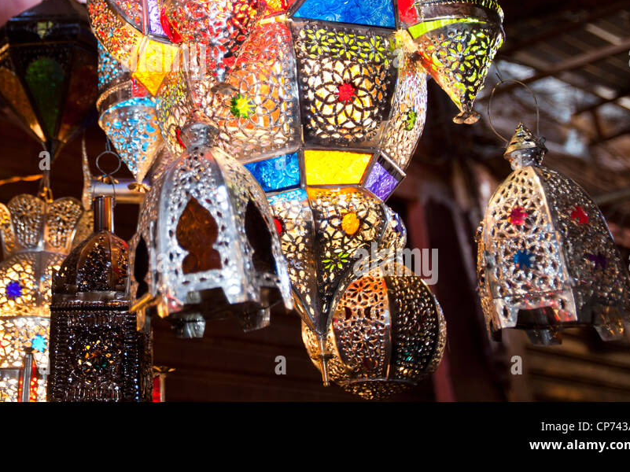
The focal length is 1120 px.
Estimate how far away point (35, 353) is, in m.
1.40
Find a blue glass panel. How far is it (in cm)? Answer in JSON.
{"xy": [348, 9], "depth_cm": 117.4}
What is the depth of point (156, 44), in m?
1.23
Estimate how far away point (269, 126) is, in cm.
114.1
